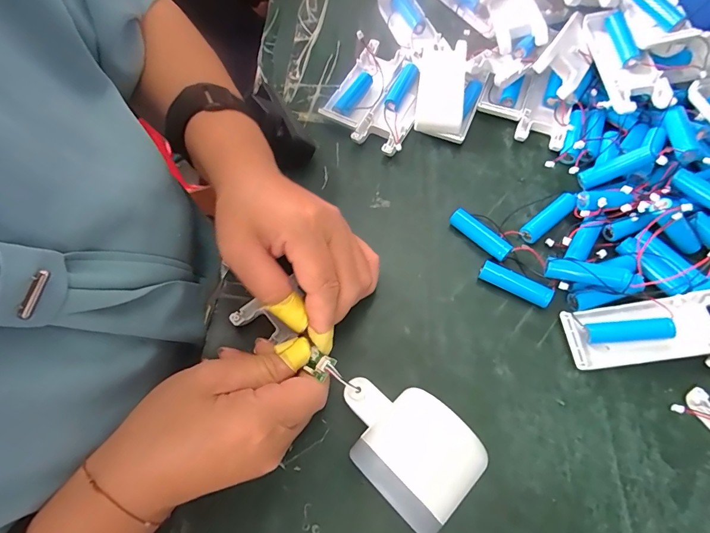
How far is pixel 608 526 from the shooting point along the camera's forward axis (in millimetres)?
233

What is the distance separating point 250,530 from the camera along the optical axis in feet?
0.778

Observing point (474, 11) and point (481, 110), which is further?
point (474, 11)

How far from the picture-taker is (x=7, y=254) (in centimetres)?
18.3

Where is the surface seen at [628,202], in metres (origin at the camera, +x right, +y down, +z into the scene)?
(0.199, -0.047, 0.292)

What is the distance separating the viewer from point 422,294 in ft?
0.982

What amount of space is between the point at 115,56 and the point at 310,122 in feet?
0.502

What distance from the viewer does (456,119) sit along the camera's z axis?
0.330 m

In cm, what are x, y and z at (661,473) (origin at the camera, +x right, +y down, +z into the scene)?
(18.6, 12.6, 24.3)

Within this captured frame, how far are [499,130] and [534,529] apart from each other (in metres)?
0.300

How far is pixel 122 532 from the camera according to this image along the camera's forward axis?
0.637 ft

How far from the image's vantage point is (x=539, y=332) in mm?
283

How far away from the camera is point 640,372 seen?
266 millimetres

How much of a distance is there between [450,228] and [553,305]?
9.3 cm

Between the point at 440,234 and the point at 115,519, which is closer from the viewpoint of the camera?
the point at 115,519

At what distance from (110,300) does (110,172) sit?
7.4 cm

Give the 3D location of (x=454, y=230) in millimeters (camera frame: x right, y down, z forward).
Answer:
(78, -28, 316)

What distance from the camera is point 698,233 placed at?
0.955 ft

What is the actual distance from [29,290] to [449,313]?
24.5cm

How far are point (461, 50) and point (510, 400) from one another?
30.3 centimetres

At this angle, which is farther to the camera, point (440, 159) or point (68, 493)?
point (440, 159)

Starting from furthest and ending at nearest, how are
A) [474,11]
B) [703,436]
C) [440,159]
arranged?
[474,11] > [440,159] > [703,436]

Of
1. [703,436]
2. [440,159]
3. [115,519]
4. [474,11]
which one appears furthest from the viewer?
[474,11]
